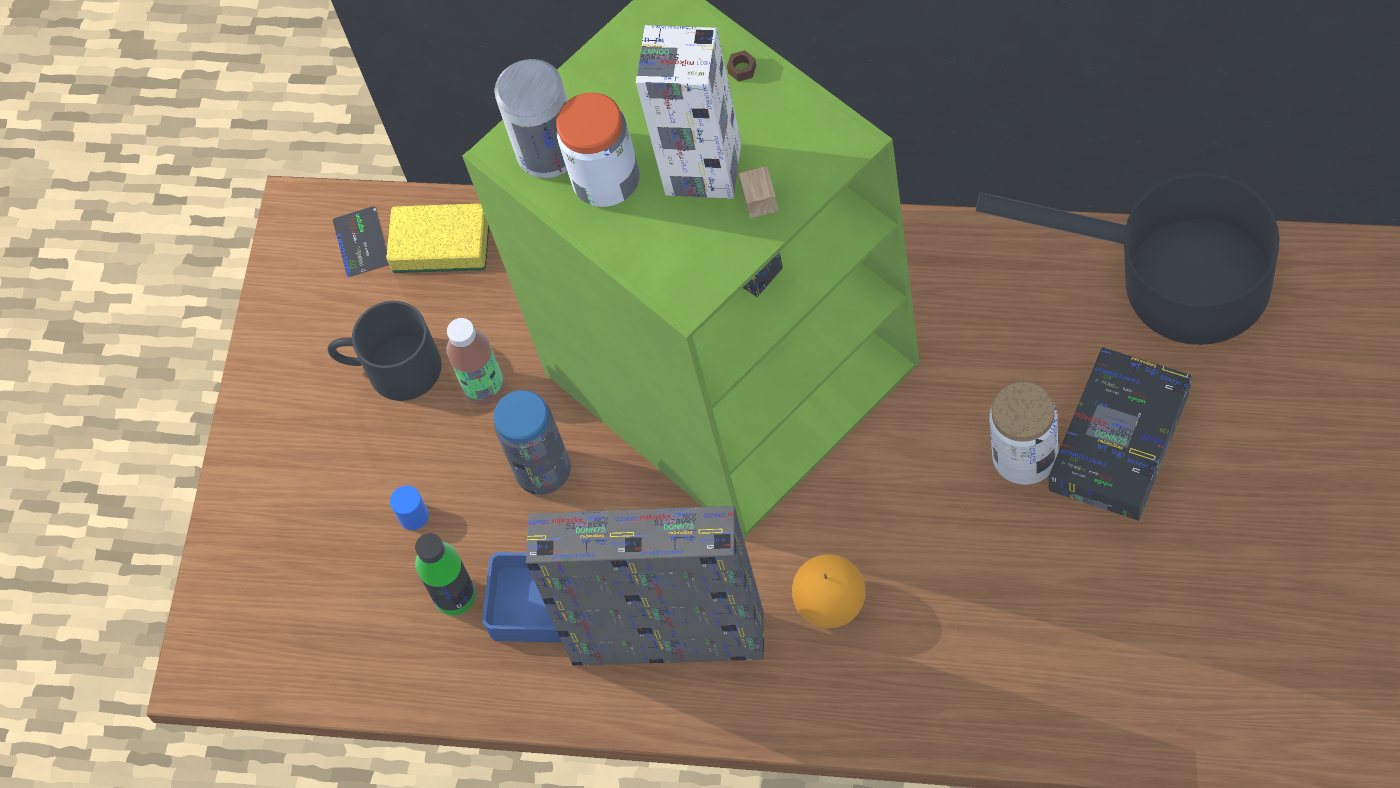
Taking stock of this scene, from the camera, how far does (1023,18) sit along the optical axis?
11.477 feet

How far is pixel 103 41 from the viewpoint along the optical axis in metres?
4.49

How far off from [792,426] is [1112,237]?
0.41 metres

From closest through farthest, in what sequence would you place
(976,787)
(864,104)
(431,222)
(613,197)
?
(613,197) < (976,787) < (431,222) < (864,104)

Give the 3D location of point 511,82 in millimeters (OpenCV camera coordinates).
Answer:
(-182, -301, 2702)

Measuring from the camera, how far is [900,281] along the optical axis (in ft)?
9.89

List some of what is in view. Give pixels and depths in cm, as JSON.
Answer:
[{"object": "pot", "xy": [1182, 253], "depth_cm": 320.3}]

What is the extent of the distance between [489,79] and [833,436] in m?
0.90

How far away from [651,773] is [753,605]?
2.982 ft

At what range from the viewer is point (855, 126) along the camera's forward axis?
277.4 cm

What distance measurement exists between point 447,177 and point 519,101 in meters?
1.36

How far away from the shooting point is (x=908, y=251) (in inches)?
128.11

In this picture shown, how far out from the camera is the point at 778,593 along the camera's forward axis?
3080 mm

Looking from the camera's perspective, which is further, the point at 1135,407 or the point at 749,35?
the point at 1135,407

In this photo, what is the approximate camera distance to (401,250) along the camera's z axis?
330.2cm

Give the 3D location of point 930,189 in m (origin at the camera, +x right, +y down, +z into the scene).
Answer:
(0.321, -0.285, 3.898)

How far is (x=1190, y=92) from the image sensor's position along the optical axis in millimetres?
3600

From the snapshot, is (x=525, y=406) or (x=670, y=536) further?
(x=525, y=406)
